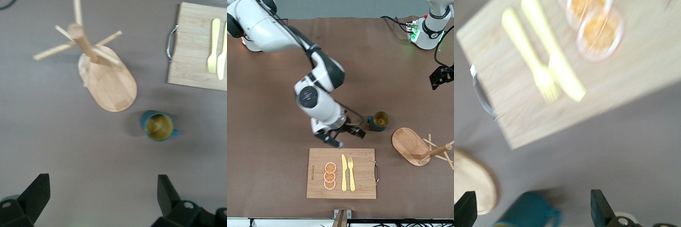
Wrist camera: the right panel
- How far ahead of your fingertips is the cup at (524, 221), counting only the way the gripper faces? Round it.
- Approximately 5 inches.
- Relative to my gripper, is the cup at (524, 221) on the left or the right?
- Left.
